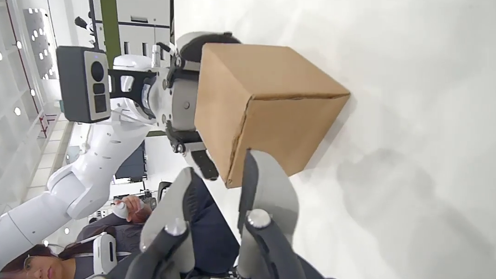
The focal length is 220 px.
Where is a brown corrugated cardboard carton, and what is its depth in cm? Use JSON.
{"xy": [266, 99], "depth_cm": 12.4}
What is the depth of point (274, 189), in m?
0.093
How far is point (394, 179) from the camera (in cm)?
12.7
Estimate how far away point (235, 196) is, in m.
0.366
